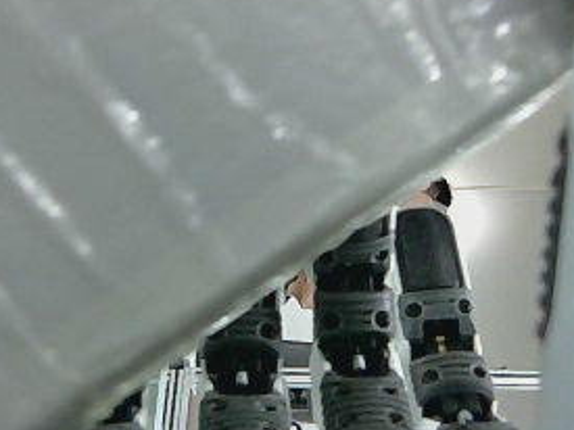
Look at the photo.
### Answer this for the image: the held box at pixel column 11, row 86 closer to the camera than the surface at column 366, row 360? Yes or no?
Yes.

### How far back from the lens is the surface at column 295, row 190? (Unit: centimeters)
10.4 cm.

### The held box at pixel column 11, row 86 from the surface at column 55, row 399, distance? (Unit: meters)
0.035 m.

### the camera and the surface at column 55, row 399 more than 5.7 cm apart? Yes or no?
Yes.

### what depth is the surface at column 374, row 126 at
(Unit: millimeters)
106 mm.

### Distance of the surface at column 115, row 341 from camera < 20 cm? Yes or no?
Yes.

